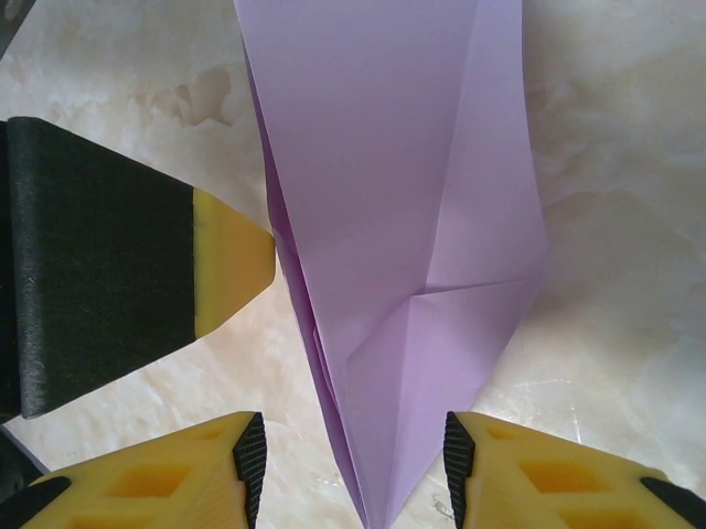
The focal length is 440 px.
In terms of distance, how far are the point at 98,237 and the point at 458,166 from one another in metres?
0.105

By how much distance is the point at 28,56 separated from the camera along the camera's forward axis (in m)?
0.301

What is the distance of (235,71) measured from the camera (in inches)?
7.78

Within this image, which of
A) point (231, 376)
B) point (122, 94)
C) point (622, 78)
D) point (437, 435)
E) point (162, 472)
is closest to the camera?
point (162, 472)

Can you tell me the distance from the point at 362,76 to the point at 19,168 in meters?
0.097

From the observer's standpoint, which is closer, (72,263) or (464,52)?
(72,263)

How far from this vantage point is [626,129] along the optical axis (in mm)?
121

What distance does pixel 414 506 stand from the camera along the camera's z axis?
16.4 cm

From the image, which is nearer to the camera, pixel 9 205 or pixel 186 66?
pixel 9 205

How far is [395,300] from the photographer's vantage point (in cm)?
15.2

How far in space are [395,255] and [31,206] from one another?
10.0 cm

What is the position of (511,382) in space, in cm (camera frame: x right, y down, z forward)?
(5.2, 3.7, 14.2)

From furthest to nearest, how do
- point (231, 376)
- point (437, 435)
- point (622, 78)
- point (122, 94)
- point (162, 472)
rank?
point (122, 94) → point (231, 376) → point (437, 435) → point (622, 78) → point (162, 472)

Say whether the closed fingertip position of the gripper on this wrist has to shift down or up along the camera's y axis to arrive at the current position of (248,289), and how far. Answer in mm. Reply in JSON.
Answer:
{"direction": "up", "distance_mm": 30}

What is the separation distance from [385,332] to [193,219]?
0.080 m

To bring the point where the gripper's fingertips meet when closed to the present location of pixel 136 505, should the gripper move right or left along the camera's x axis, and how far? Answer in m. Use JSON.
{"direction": "left", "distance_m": 0.030}

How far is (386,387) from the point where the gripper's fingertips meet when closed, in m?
0.066

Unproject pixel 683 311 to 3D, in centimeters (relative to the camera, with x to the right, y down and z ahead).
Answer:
(9.0, 1.1, 11.7)

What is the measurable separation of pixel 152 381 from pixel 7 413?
6.92 inches

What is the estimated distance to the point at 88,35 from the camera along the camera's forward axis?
259mm

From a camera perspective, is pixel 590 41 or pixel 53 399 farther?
pixel 590 41

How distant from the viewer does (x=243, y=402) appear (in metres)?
0.210

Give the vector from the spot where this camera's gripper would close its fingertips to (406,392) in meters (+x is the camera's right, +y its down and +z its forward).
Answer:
(0.019, 0.010, 0.065)

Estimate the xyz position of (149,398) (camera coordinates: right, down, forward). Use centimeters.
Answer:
(-11.9, 7.5, 25.2)

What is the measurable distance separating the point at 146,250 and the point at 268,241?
0.130ft

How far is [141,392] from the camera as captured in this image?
0.255 meters

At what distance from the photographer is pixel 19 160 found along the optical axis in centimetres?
8.0
